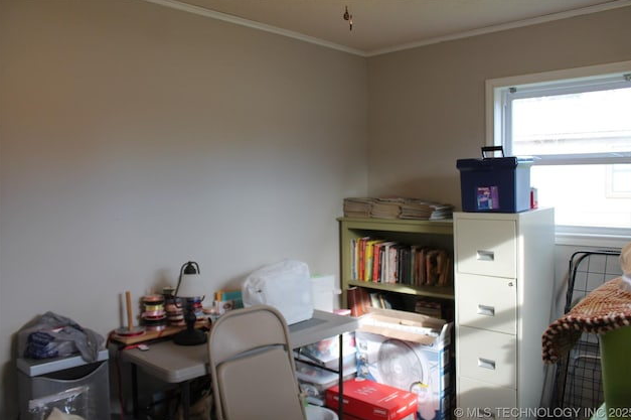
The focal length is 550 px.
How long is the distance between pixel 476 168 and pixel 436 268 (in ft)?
2.54

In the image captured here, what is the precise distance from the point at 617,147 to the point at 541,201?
520 mm

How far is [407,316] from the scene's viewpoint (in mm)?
3473

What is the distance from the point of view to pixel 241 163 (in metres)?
3.21

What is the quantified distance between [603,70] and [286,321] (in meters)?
2.19

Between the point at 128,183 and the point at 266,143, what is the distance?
94 centimetres

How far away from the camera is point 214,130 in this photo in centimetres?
307

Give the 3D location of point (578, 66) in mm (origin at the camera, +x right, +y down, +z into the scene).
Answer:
(1484, -808, 3095)

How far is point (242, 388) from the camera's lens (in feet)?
7.64

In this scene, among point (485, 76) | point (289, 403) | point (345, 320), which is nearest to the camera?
point (289, 403)

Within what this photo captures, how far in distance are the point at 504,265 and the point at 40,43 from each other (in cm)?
246

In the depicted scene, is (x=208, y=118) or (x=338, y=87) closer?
(x=208, y=118)

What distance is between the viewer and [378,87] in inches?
157

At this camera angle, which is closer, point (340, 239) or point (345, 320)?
point (345, 320)

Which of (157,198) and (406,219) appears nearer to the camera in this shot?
(157,198)

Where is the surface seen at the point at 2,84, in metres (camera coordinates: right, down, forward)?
(-1.30, -0.52, 2.28)

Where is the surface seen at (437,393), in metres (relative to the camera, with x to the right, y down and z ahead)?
(0.71, 1.06, 3.17)

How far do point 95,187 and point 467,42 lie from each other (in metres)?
2.42

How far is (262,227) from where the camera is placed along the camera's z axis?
3338mm

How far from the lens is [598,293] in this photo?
4.19 feet

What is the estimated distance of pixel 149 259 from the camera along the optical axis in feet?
9.13

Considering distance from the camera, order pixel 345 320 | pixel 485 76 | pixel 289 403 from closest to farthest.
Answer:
pixel 289 403 → pixel 345 320 → pixel 485 76

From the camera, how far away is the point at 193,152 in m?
2.97
